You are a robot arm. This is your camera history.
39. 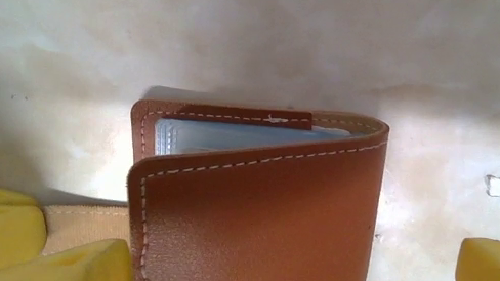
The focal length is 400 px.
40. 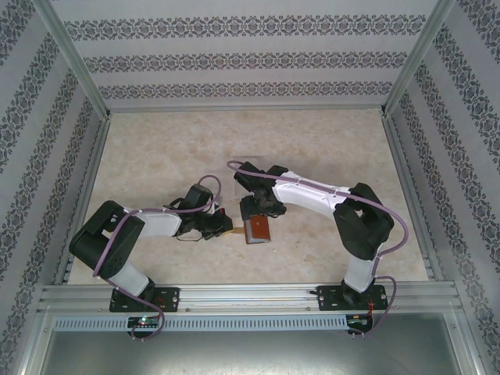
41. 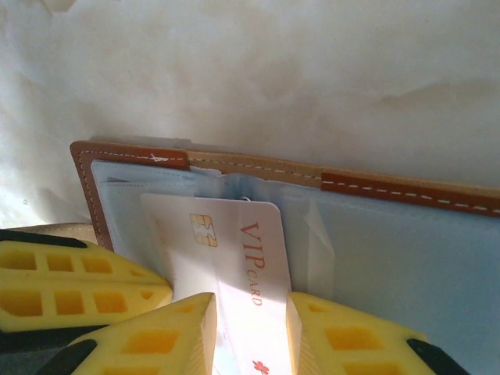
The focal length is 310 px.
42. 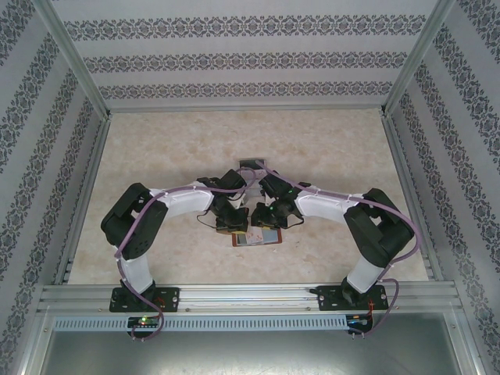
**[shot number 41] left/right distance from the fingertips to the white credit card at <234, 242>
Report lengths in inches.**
About 0.2 in to the left.

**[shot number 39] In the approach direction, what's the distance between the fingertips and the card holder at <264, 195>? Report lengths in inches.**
0.4 in forward.

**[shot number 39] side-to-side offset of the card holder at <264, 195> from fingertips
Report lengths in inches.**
Roughly 0.3 in to the left for the card holder at <264, 195>.

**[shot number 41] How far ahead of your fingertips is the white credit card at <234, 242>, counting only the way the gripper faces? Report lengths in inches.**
Estimated 0.4 in.

